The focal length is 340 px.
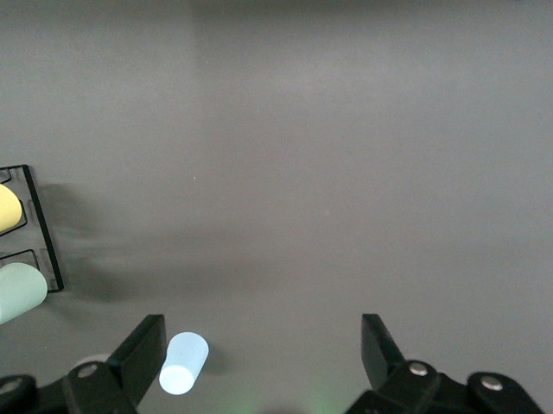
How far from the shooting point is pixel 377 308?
0.624 m

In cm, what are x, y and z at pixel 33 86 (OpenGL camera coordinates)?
(-38.3, 19.0, -51.7)

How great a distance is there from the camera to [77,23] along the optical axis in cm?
49.7

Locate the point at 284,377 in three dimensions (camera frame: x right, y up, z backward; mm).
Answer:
(12, -333, -654)

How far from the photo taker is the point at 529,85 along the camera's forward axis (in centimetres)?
53.5

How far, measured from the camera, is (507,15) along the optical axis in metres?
0.509

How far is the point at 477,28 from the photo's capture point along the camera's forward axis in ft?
1.682

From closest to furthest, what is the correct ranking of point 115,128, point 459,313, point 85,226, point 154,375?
point 154,375
point 115,128
point 85,226
point 459,313

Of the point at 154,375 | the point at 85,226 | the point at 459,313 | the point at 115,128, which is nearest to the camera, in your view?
the point at 154,375

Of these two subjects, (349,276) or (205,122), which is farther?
(349,276)

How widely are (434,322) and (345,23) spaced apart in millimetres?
552

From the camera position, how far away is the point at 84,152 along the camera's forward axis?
0.543 meters

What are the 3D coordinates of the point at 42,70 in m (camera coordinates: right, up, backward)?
(-0.365, 0.214, -0.512)

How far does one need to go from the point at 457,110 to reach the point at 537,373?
0.556 m

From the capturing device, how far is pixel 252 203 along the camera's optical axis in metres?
0.570

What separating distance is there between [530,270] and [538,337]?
0.148 meters

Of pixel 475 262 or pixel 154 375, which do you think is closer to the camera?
pixel 154 375

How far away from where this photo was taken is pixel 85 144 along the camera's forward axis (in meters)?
0.540

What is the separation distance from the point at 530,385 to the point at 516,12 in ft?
2.283

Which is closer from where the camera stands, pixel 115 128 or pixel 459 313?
pixel 115 128

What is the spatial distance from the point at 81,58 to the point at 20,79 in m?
0.103

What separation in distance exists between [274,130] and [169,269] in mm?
305

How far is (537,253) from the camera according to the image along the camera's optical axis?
60.5cm
